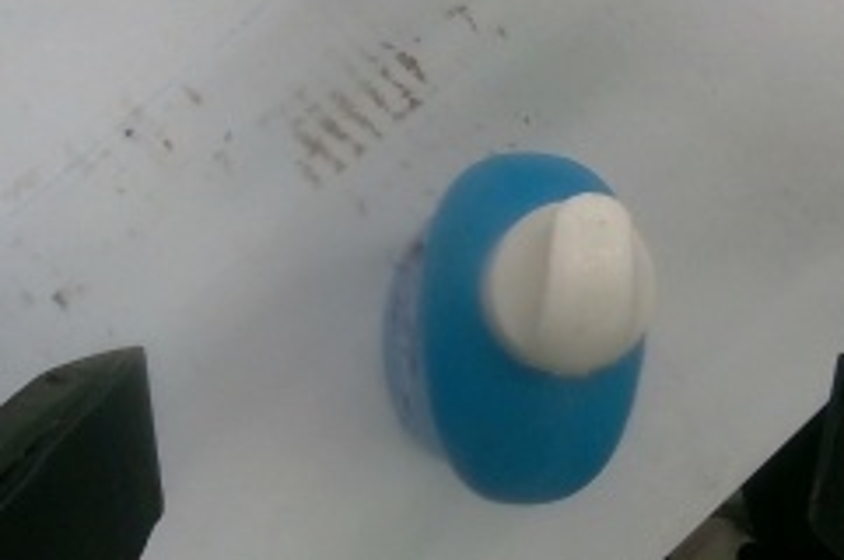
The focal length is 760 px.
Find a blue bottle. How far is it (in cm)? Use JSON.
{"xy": [523, 288], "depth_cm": 14.1}
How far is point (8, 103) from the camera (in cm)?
32.0
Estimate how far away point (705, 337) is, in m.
0.344
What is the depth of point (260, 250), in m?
0.327
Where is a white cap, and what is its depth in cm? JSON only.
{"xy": [569, 285], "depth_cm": 13.7}
